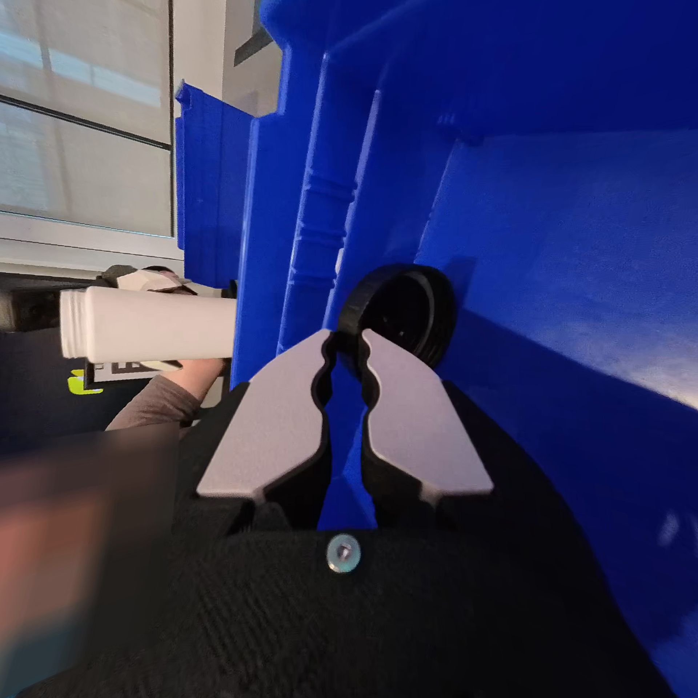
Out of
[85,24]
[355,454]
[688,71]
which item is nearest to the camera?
[688,71]

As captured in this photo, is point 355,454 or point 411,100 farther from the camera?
point 355,454

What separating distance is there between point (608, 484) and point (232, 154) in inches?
22.77

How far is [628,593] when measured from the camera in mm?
103

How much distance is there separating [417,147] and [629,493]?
6.76 inches

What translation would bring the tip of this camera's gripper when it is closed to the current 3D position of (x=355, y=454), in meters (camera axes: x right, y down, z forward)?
(0.007, 0.096, 0.104)

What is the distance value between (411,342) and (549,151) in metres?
0.10

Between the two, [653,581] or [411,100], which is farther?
[411,100]

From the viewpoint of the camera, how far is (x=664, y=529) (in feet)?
0.31

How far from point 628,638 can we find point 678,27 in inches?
4.47

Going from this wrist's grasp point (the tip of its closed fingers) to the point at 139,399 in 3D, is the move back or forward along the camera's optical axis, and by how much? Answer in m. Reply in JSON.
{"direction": "forward", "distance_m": 0.442}

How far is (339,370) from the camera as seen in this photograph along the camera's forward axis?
0.669 feet

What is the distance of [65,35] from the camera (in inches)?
73.98

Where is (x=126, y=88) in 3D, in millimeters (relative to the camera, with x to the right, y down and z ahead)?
(-1602, -1871, 2106)

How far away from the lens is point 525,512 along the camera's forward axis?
0.06 meters

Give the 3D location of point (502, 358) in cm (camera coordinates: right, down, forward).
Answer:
(7.3, 0.5, 13.9)

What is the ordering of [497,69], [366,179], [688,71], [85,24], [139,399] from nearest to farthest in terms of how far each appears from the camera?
[688,71], [497,69], [366,179], [139,399], [85,24]

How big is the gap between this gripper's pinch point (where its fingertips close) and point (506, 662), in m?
0.12

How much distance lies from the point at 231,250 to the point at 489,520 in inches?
22.76

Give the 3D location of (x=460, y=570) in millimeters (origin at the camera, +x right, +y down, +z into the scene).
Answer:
(18, 36, 48)

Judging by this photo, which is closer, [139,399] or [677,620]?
[677,620]

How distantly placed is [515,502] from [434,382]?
4.1 centimetres

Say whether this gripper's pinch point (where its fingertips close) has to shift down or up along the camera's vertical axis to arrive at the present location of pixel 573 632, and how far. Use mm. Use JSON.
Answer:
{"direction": "down", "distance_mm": 47}

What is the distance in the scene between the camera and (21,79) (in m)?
1.90

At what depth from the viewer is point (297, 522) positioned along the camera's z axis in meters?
0.09

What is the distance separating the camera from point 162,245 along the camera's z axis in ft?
8.71

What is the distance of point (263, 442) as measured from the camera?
0.247ft
